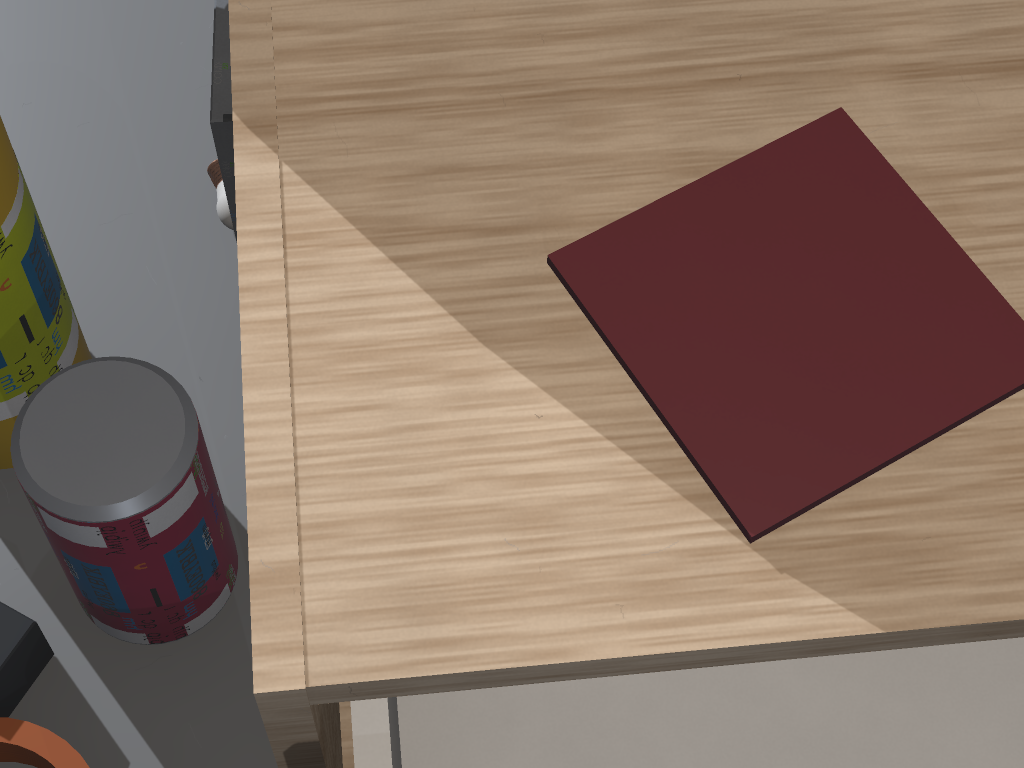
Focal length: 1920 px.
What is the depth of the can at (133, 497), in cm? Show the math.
Actual size ≈ 6.5 cm
Opposite edges: (48, 540), (209, 460)
Size in the image = √((209 − 48)² + (540 − 460)²) = 180 px
Depth = focal length × actual size / size in the image = 1920 × 6.5 / 180 = 69.3 cm
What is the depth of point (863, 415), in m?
0.410
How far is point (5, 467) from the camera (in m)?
0.802
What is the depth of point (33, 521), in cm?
79.2
